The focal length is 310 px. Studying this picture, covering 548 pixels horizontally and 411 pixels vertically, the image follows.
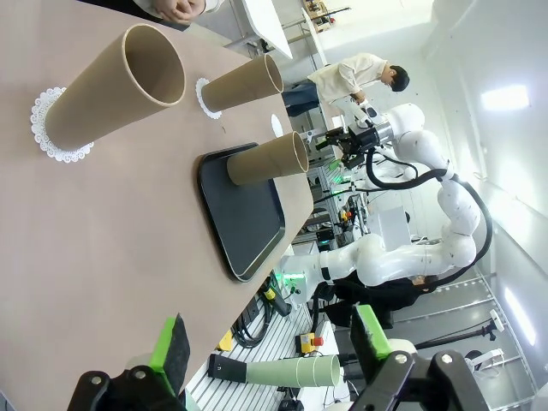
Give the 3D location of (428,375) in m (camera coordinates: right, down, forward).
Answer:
(0.057, 0.058, 0.089)

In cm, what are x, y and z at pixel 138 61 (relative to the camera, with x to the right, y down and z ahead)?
(-13.0, -15.1, 26.8)

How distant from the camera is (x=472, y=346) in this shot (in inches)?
105.16

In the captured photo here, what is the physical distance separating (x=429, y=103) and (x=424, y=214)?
5.499ft

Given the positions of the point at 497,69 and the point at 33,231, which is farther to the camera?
the point at 497,69

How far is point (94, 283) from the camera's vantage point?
0.988ft

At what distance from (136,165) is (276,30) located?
1.703m

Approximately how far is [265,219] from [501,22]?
10.669ft

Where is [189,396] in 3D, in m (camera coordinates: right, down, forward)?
(-0.168, 0.396, 0.571)

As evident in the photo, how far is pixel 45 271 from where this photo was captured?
24.5cm

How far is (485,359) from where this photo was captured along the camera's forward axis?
3.961 ft

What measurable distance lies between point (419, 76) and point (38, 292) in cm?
499.3

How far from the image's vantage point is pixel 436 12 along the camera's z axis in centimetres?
323.3

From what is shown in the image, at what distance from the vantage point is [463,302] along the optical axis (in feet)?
11.217

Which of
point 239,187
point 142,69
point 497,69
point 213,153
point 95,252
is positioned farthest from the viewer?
point 497,69

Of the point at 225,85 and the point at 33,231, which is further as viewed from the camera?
the point at 225,85

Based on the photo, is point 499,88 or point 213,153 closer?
point 213,153

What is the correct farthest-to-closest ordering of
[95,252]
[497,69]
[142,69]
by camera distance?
[497,69]
[95,252]
[142,69]

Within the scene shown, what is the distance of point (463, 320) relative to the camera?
3.195 meters

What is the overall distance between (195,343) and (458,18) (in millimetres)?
4269

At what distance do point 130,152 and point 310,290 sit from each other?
890mm

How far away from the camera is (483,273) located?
12.172ft

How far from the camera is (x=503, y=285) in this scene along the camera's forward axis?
323.8 centimetres
